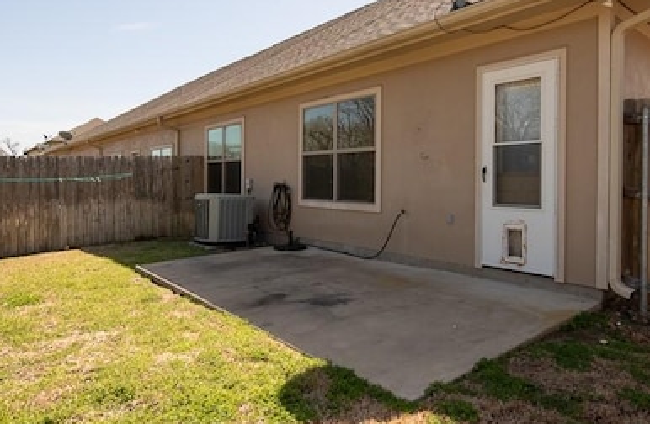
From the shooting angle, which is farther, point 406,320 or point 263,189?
point 263,189

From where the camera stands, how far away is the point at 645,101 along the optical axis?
3.65 m

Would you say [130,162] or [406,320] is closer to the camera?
[406,320]

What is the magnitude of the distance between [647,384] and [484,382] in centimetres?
97

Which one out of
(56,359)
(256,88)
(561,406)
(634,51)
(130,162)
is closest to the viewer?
(561,406)

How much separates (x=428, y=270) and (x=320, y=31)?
260 inches

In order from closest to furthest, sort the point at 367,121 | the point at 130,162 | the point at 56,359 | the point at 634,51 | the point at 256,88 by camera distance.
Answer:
the point at 56,359 → the point at 634,51 → the point at 367,121 → the point at 256,88 → the point at 130,162

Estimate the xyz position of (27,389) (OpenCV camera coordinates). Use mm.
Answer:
(-1700, 1020, 2935)

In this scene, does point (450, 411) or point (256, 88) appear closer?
point (450, 411)

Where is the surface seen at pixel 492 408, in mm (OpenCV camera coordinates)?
(883, 1011, 2323)

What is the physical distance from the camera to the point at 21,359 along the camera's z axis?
344cm

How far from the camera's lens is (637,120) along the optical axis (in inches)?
146

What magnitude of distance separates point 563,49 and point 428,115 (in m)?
1.77

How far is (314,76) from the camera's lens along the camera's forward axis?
7.06 m

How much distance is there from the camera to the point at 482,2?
4159 mm

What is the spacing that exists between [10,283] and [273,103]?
4693mm

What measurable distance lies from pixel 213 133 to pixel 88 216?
2.98 metres

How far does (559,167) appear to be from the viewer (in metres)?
4.07

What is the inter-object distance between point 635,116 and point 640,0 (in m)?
1.11

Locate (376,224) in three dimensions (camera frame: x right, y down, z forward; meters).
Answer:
(0.76, 0.16, 6.35)

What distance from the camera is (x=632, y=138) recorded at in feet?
12.4

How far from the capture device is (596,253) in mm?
3863

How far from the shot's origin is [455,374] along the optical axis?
272 centimetres
